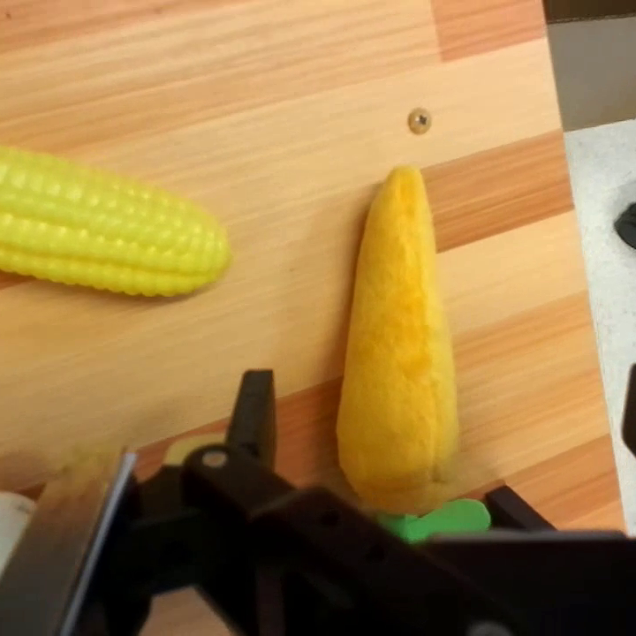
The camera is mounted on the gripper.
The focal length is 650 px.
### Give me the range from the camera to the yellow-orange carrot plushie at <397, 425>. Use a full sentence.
The image puts the yellow-orange carrot plushie at <397, 425> at a depth of 0.19 meters.

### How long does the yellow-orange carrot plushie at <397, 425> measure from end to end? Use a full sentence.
The physical length of the yellow-orange carrot plushie at <397, 425> comes to roughly 0.11 meters.

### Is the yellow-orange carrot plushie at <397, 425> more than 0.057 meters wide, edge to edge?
No

